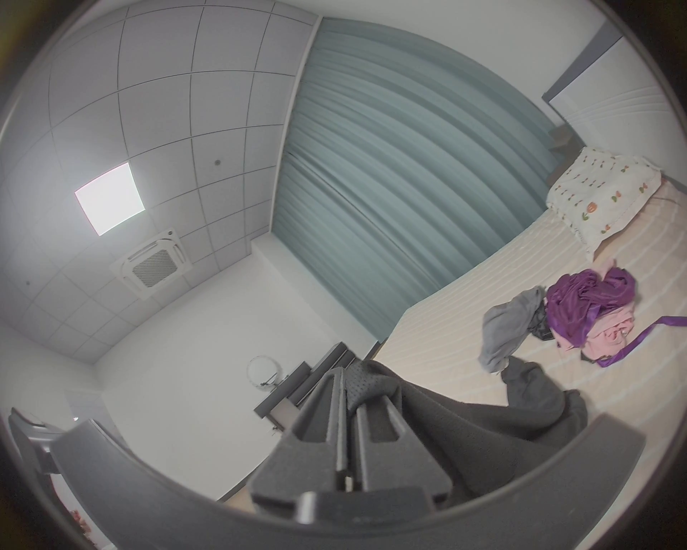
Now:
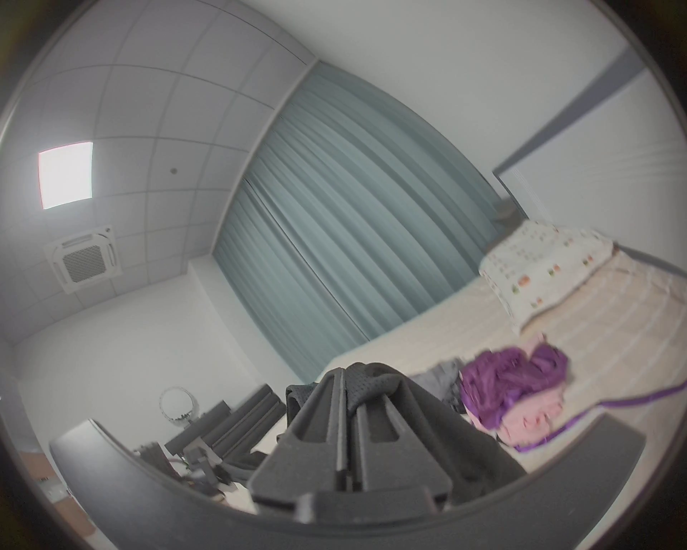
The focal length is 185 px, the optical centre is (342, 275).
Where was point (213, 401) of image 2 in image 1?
[295, 363]
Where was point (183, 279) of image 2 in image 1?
[249, 259]
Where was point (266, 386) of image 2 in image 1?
[342, 344]
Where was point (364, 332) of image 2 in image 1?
[435, 281]
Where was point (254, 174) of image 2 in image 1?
[295, 144]
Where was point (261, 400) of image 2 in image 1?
[339, 357]
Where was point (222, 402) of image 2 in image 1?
[303, 363]
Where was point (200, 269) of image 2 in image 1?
[264, 247]
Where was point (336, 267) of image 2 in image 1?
[398, 218]
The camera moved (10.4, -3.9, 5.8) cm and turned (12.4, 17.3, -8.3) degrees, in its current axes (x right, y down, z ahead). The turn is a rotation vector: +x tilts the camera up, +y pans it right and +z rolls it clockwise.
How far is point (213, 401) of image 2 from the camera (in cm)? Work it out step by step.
Same point in image 1: (295, 363)
Lens distortion: too large to triangulate
Depth by eye ≈ 199.1 cm
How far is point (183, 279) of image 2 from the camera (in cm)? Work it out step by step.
Same point in image 1: (249, 259)
Lens distortion: too large to triangulate
Depth by eye ≈ 265.8 cm
